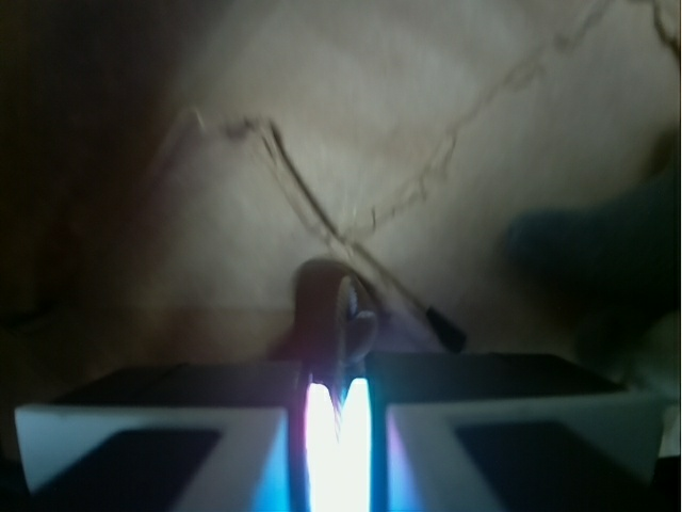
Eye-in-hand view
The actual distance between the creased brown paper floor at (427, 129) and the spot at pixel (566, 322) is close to 65 mm.
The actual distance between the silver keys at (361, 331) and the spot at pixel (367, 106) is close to 62 mm.
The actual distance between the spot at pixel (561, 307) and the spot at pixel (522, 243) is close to 21 mm.
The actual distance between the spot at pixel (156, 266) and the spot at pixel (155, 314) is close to 16 mm.
